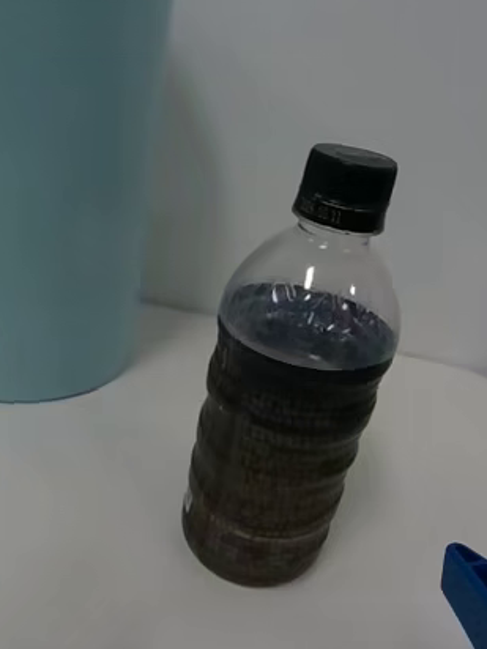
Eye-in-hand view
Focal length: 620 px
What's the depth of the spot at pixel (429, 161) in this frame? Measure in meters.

0.446 meters

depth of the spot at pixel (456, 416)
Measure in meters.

0.435 meters

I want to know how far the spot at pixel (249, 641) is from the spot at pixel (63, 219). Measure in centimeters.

22.1 centimeters

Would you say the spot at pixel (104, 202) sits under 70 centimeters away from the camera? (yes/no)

yes

